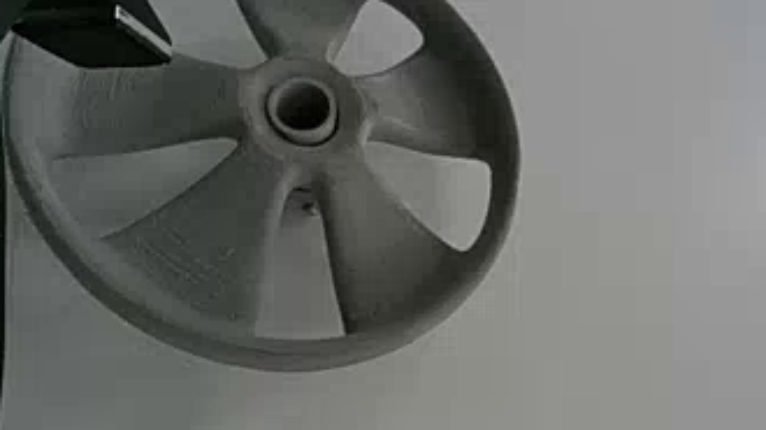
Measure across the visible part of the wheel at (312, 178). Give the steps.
Real size ≈ 26.6 cm
Edges: (19, 190), (515, 170)
Size in the image = √((515 − 19)² + (190 − 170)²) = 496 px
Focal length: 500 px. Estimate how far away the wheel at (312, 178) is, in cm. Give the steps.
Distance from the camera = focal length × real size / size in the image = 500 × 26.6 / 496 = 26.8 cm
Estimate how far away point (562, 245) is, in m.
0.425
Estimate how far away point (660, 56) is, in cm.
50.8
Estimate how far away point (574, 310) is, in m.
0.410
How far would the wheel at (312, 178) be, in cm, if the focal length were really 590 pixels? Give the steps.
Distance from the camera = focal length × real size / size in the image = 590 × 26.6 / 496 = 31.6 cm
